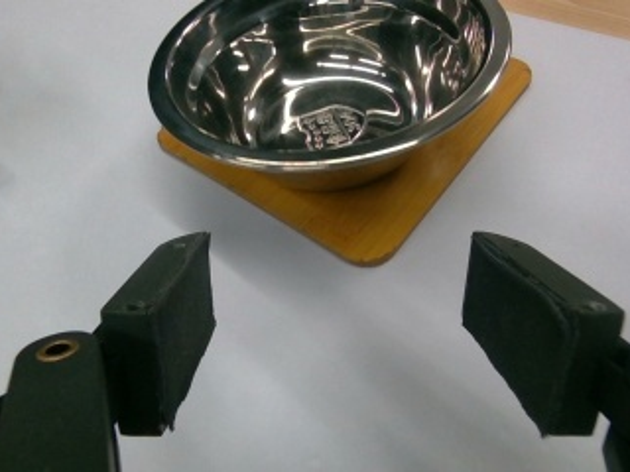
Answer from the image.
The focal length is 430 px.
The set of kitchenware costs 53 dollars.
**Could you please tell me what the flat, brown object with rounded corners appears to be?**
It appears to be a wooden board.

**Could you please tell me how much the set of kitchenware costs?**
The set of kitchenware costs 53 dollars.

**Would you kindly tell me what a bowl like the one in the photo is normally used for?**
It is normally used for holding or mixing food.

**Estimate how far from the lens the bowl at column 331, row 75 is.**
214 mm

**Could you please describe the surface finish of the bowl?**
Shiny and reflective

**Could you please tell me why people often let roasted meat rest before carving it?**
Resting helps the meat keep its juices when it is carved.

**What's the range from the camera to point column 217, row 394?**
145 mm

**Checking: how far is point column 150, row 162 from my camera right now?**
213 mm

